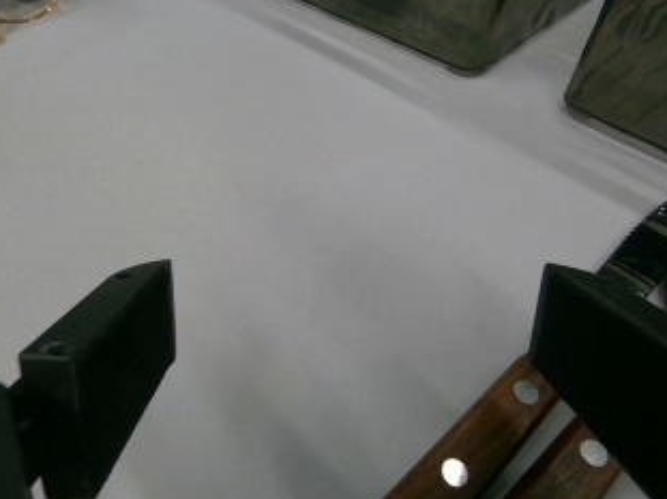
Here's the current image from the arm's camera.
- Give me the range from the camera to point (421,22). Give it in cm. Just the number.
= 21.4
- Give me the range from the camera to point (593,234). Give it in cm. Just the number.
= 15.6
- Give me the range from the camera to point (537,56). Give it in cm. Just the number.
= 22.2
